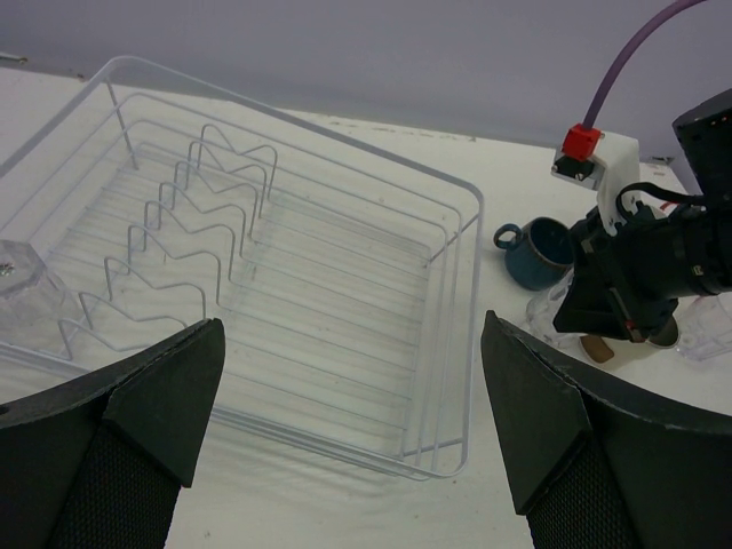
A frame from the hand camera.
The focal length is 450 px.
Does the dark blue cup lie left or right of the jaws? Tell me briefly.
That's right.

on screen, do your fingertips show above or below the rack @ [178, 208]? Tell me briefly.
The fingertips appear below the rack @ [178, 208] in the photo.

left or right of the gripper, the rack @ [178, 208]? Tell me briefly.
Left, no doubt.

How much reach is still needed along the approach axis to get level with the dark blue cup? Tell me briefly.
29.0 cm.

